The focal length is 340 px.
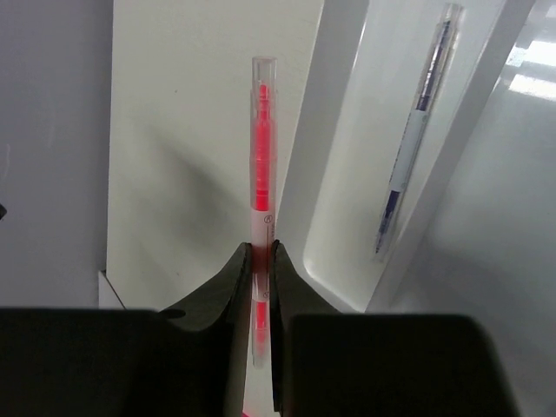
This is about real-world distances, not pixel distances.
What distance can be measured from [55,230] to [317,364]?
71.3 centimetres

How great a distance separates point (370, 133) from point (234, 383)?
0.177 m

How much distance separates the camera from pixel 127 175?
1.748 feet

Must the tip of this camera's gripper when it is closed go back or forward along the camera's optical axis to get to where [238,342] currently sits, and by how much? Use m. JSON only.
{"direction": "back", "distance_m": 0.048}

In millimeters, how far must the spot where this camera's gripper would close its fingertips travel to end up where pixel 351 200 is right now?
110

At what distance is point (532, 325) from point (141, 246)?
1.654 ft

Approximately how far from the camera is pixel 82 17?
48.1 centimetres

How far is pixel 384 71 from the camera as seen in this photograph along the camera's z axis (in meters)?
0.206

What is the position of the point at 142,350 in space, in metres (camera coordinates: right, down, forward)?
(-0.016, 0.016, 0.040)

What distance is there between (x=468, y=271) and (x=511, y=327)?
3.5 cm

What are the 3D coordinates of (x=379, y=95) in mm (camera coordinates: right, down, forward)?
(63, -74, 212)

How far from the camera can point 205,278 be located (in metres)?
0.411

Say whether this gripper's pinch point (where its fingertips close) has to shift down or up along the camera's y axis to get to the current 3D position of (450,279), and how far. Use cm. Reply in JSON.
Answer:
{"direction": "down", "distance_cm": 2.2}

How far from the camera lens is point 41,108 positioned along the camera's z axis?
0.505 metres

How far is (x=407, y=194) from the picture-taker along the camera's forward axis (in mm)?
209

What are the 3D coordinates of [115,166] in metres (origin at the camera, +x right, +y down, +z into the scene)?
(-0.272, -0.079, 0.564)

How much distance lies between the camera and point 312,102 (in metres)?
0.209

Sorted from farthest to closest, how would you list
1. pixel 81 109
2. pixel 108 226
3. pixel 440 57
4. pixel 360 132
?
1. pixel 108 226
2. pixel 81 109
3. pixel 360 132
4. pixel 440 57

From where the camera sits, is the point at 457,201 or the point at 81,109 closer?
the point at 457,201

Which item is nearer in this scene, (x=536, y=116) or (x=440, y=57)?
(x=536, y=116)

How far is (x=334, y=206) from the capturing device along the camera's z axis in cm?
25.2

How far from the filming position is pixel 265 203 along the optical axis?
127mm

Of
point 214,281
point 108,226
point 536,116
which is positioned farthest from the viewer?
point 108,226

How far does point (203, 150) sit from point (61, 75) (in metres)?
0.309

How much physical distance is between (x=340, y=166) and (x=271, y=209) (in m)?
0.124

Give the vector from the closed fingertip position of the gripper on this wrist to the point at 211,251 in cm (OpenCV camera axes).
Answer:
(-7.0, 2.7, 24.1)

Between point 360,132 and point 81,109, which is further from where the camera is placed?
point 81,109
